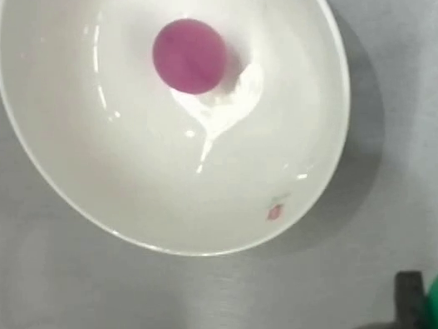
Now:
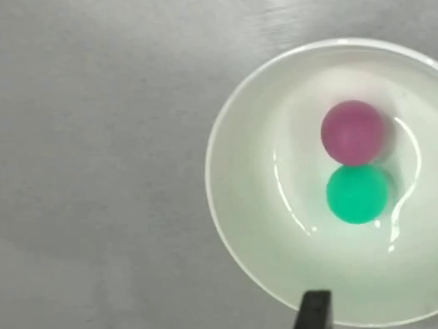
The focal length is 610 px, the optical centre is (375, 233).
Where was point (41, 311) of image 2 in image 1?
out of view
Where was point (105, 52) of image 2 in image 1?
out of view
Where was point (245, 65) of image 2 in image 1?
out of view
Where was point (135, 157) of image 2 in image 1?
out of view
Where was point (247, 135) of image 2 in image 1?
out of view
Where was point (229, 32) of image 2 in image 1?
out of view
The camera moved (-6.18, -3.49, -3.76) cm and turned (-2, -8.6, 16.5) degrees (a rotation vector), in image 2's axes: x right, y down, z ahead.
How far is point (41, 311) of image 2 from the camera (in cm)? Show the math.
In image 1: out of view, so can't triangulate
Estimated depth ≈ 51.7 cm
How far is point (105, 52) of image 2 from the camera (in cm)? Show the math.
In image 1: out of view, so can't triangulate
Estimated depth ≈ 40.3 cm
